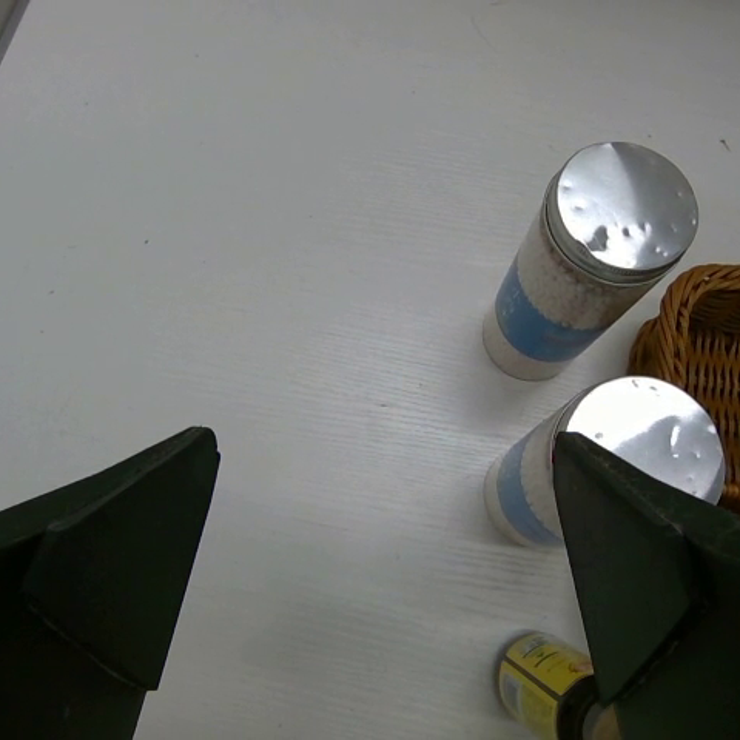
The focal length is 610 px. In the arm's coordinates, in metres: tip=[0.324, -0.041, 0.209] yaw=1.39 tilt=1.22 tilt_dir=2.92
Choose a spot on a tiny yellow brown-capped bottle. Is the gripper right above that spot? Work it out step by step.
Tiny yellow brown-capped bottle: pixel (546, 685)
Spot straight below the gripper: (363, 522)
Offset right in the picture: about 0.074 m
Offset up in the picture: about -0.073 m
Picture right, in the arm's axes = (cos(yaw), sin(yaw)) = (cos(1.39), sin(1.39)) = (0.180, 0.984)
Picture up, in the arm's axes = (-sin(yaw), cos(yaw)) = (-0.984, 0.180)
Move = offset right * picture right + offset up * picture up = 0.074 * (0.180, 0.984) + (-0.073) * (-0.984, 0.180) = (0.085, 0.060) m
Goal = tip + move = (0.324, -0.041) + (0.085, 0.060) = (0.409, 0.019) m
Length of the move = sqrt(0.085^2 + 0.060^2) = 0.104 m
Lined up (within 0.02 m)? 0.104 >= 0.02, so no
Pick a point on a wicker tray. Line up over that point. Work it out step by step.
Wicker tray: pixel (739, 327)
Spot straight below the gripper: (363, 522)
Offset right in the picture: about 0.223 m
Offset up in the picture: about 0.113 m
Picture right, in the arm's axes = (cos(yaw), sin(yaw)) = (cos(1.39), sin(1.39)) = (0.180, 0.984)
Picture up, in the arm's axes = (-sin(yaw), cos(yaw)) = (-0.984, 0.180)
Move = offset right * picture right + offset up * picture up = 0.223 * (0.180, 0.984) + 0.113 * (-0.984, 0.180) = (-0.071, 0.240) m
Goal = tip + move = (0.324, -0.041) + (-0.071, 0.240) = (0.253, 0.199) m
Length of the move = sqrt((-0.071)^2 + 0.240^2) = 0.250 m
Already lined up (within 0.02 m)? 0.250 >= 0.02, so no
